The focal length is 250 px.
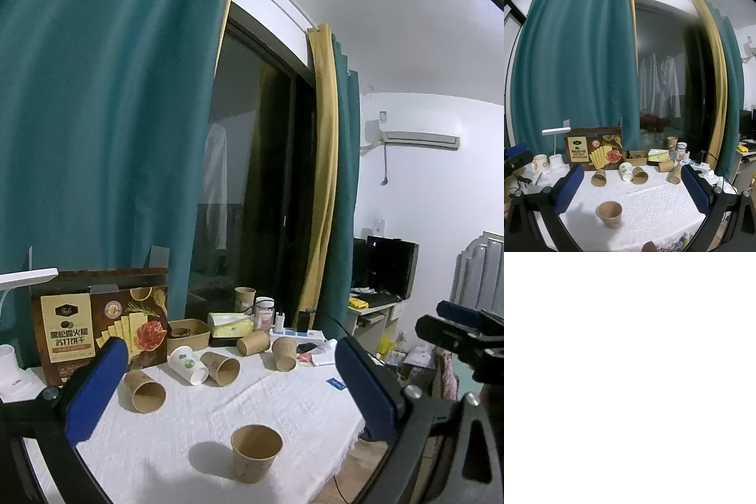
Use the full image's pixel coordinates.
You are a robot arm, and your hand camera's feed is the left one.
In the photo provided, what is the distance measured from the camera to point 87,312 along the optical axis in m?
0.421

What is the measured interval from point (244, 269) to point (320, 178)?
69.9 cm

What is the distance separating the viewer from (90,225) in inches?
20.00

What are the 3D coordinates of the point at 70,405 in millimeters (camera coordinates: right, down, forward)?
(-58, 49, 53)

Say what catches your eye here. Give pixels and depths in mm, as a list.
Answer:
- white cup [188,365]: 509 mm
- desk [298,400]: 491 mm

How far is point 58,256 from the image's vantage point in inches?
17.81

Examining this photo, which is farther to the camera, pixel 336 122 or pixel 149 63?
pixel 336 122

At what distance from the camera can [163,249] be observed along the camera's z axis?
1.985 ft

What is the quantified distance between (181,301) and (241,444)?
1.632 feet

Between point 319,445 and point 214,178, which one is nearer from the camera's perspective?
point 319,445

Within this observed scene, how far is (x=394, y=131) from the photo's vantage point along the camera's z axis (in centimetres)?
186.4

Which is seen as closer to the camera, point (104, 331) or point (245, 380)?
point (104, 331)

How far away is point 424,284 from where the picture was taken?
180.5cm

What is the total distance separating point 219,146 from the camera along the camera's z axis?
124.9 cm

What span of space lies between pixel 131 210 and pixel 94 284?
241 millimetres

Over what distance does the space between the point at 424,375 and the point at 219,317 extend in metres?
1.917

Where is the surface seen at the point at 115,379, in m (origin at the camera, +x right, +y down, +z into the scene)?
(-0.058, 0.055, 0.086)

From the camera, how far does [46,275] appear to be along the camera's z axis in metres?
0.309
